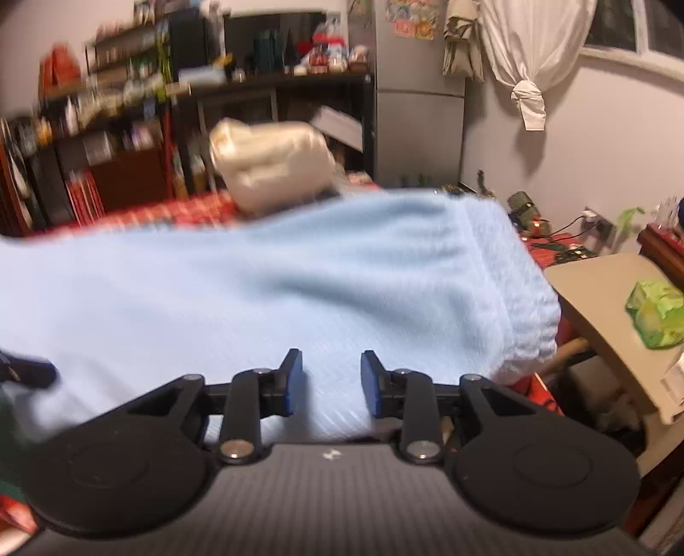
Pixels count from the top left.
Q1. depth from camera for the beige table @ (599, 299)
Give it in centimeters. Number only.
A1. 33.6

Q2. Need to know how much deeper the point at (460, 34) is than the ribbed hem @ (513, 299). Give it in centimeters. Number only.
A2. 87.9

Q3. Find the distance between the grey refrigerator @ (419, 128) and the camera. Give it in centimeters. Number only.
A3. 147.5

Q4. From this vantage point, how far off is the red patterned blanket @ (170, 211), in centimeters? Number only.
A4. 47.3

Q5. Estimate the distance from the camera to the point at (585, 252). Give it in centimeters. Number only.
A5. 78.8

